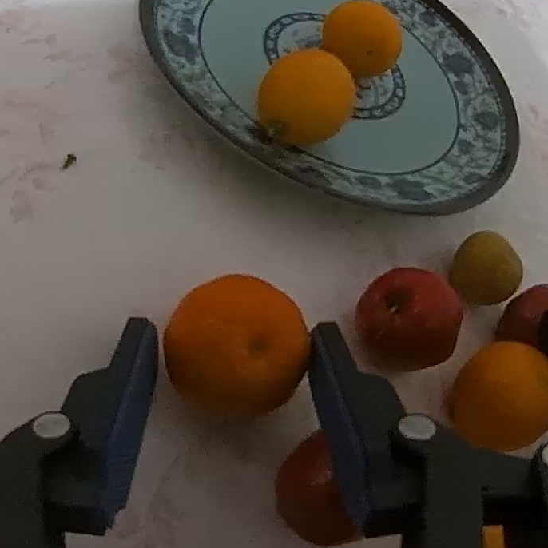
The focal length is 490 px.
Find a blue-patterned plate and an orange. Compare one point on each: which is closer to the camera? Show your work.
Blue-patterned plate: at (432, 136), depth ≈ 19.5 cm
Orange: at (237, 341), depth ≈ 10.5 cm
Depths: 10.5 < 19.5
Closer to the camera: orange
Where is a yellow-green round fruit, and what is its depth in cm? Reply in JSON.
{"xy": [486, 273], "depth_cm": 14.8}
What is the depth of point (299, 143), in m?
0.158
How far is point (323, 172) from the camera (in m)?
0.164
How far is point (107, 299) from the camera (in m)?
0.132
